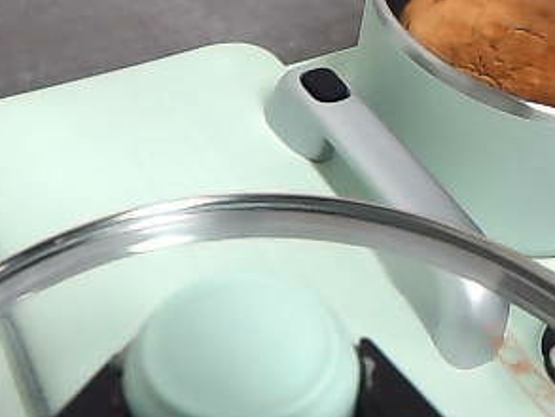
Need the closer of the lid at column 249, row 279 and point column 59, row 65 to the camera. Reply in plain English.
Closer: the lid at column 249, row 279
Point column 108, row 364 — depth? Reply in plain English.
Roughly 0.113 meters.
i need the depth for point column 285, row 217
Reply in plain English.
Around 0.200 meters.
